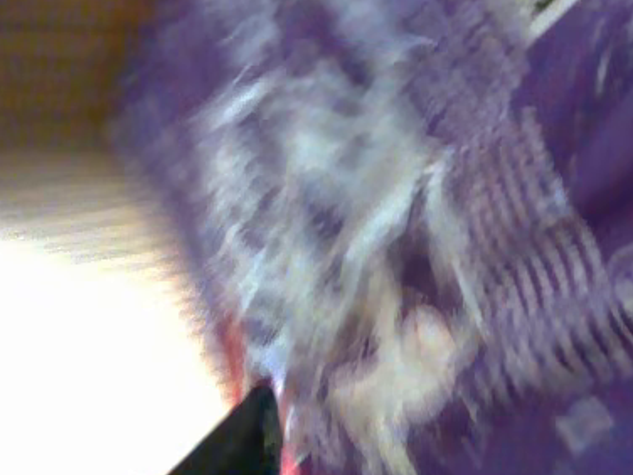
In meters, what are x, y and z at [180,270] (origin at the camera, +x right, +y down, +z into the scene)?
(-0.032, 0.008, 0.139)

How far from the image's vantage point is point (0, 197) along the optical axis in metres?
0.12

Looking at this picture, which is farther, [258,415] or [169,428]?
[169,428]

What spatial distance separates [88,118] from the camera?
12.3 cm

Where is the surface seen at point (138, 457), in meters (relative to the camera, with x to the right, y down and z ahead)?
(-0.046, 0.058, 0.152)

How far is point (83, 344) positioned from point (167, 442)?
38 mm

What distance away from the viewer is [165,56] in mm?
125

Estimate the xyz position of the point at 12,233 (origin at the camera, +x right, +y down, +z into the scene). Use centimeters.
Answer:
(-6.3, -0.1, 12.3)

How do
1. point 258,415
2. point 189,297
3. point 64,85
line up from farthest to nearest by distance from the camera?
point 189,297 → point 64,85 → point 258,415

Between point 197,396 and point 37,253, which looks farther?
point 197,396

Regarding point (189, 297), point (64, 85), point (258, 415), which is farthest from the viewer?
point (189, 297)

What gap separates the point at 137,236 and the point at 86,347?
29 millimetres

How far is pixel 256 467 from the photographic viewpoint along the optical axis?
8.1 cm

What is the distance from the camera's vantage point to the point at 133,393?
146mm

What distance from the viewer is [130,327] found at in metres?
0.14

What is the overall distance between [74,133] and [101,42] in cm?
2.0

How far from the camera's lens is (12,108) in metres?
0.12

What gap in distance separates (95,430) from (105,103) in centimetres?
8.0

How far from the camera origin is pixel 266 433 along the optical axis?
86mm

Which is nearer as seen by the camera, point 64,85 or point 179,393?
point 64,85

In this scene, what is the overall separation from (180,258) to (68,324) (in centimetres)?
2.9

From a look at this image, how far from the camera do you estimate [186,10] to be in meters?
0.12
